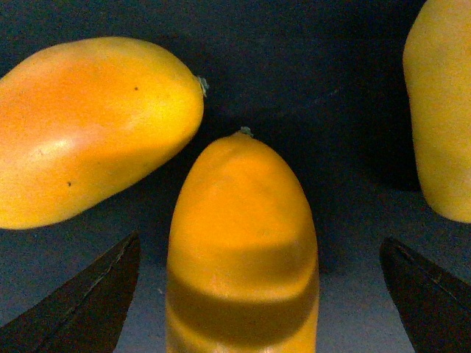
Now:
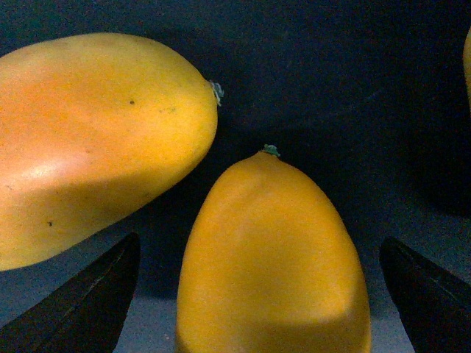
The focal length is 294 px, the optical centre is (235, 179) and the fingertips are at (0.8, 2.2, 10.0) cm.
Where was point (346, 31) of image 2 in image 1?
[313, 38]
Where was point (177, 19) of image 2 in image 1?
[174, 27]
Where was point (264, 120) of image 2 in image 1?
[244, 111]
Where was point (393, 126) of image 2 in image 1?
[350, 117]
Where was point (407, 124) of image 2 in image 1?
[362, 116]
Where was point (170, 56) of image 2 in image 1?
[166, 56]
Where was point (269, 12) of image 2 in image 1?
[250, 21]
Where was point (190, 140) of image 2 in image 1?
[181, 121]
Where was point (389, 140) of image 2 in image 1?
[346, 128]
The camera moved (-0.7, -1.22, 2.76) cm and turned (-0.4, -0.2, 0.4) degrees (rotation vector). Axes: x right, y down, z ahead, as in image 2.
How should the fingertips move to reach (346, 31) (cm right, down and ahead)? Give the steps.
Match in image 1: (313, 38)
Lens distortion: small
Corrected for the turn = (313, 38) rotated by (0.4, 0.2, -0.4) degrees = (313, 35)
Shift in x = 313 - 346 = -33 px
Pixels from centre = 313 - 235 = 78 px
Depth = (focal length · move right - pixels from centre · move ahead) / shift = (294 · (-0.7) - 78 · 2.76) / (-33) = (-205.8 - 215.28) / (-33) = -421.08 / (-33) = 12.8 cm
Right of the camera = (x - centre x) · depth / focal length = (346 - 235) · 12.8 / 294 = 4.8 cm
Down from the camera = (y - centre y) · depth / focal length = (31 - 179) · 12.8 / 294 = -6.4 cm
From the fingertips = (right, down, depth) - fingertips = (4.8, -6.4, 12.8) - (0.8, 2.2, 10.0) = (4.0, -8.6, 2.8) cm
Between the fingers? no
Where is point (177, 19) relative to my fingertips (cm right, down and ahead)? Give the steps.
Match in image 1: (174, 27)
Lens distortion: small
Corrected for the turn = (174, 27) rotated by (0.4, 0.2, -0.4) degrees = (174, 25)
Shift in y = 25 - 19 = 6 px, too small to triangulate
Depth ≈ 12.7 cm
Right of the camera = (x - centre x) · depth / focal length = (177 - 235) · 12.7 / 294 = -2.5 cm
Down from the camera = (y - centre y) · depth / focal length = (19 - 179) · 12.7 / 294 = -6.9 cm
From the fingertips = (right, down, depth) - fingertips = (-2.5, -6.9, 12.7) - (0.8, 2.2, 10.0) = (-3.3, -9.1, 2.7) cm
Between the fingers? no
